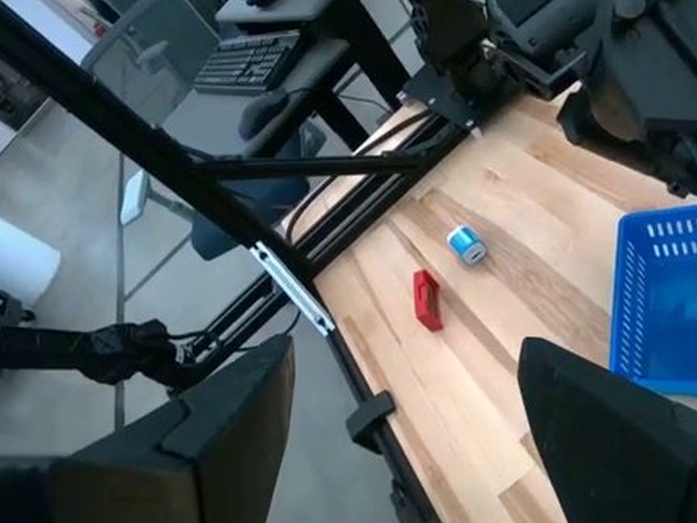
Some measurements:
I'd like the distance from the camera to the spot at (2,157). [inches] 220.6 inches.
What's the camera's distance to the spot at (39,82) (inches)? 19.5 inches.
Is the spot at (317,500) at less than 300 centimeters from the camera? Yep.
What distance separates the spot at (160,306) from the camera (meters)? 2.906 meters.
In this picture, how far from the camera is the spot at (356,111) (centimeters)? 172.0 centimeters.
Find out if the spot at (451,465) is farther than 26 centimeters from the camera Yep.
